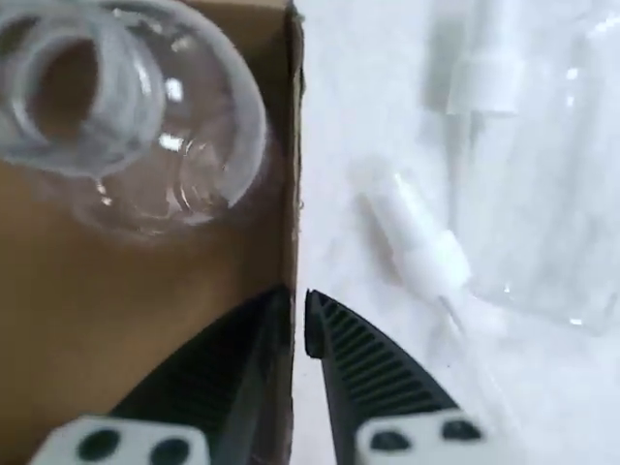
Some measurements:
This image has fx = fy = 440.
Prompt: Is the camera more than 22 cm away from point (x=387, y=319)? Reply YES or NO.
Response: NO

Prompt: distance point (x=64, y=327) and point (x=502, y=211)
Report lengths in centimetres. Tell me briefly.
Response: Roughly 16 cm in a straight line.

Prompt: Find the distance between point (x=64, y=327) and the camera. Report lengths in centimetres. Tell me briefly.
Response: 15 cm or so.

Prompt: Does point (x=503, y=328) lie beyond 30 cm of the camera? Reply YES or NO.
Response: NO

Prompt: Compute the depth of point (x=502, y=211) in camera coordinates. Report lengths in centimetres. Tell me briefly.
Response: 16 cm, roughly.

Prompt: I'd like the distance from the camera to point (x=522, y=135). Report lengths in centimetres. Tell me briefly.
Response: It's 16 cm away.

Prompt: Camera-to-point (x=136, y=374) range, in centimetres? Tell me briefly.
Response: 15 cm, roughly.

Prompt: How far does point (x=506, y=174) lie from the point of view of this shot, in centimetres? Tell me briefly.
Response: It's 16 cm away.

